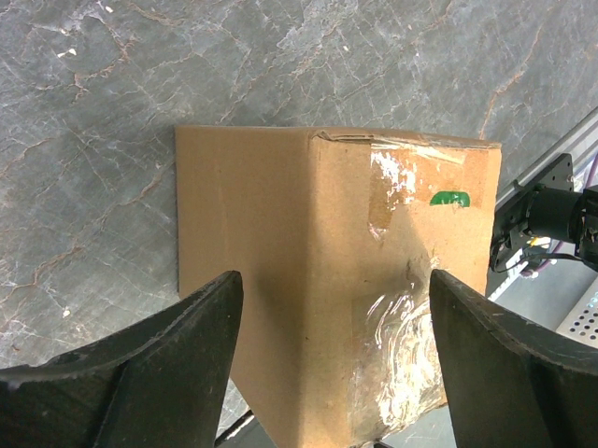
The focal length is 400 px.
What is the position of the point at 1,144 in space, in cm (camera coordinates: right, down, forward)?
(-15.5, -4.2, 22.7)

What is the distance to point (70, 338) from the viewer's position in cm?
26.4

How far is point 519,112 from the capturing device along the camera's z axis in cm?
45.1

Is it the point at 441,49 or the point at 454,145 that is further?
the point at 441,49

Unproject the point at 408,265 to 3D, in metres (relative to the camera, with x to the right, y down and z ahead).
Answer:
(0.040, 0.015, 0.143)

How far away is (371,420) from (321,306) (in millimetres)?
54

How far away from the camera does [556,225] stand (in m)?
0.453

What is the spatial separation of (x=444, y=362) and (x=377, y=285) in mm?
33

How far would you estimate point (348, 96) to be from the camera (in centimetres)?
32.8

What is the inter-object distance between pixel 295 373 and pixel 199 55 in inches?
8.44

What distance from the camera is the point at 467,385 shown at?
9.9 cm

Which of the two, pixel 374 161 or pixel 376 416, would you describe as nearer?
pixel 374 161

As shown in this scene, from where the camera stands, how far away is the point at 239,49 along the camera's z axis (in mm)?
277

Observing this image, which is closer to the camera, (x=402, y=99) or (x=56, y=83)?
(x=56, y=83)

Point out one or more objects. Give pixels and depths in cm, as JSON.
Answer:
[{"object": "express box", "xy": [310, 243], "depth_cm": 12.3}, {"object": "grey counter", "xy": [58, 112], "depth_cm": 23.6}, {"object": "small green sticker", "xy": [448, 198], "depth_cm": 14.7}]

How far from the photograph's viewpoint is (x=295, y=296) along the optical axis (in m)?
0.130

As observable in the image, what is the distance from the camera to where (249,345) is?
16.5 centimetres

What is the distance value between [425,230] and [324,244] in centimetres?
4.3
